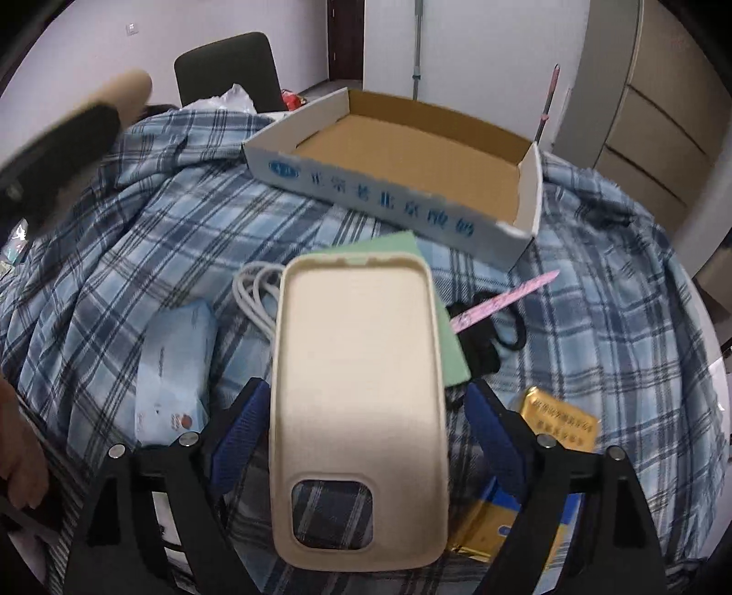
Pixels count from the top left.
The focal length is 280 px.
<question>From where the camera stands, is the surface at (219, 146) or the surface at (469, 262) closer?
(A) the surface at (469, 262)
(B) the surface at (219, 146)</question>
<answer>(A)</answer>
<question>depth of the surface at (347, 311)
(A) 12.9 cm
(B) 6.6 cm</question>
<answer>(A)</answer>
<question>Taking depth into account, what's the distance between the surface at (219, 146) and the surface at (347, 311)?
(A) 25.8 cm
(B) 54.7 cm</question>
<answer>(A)</answer>
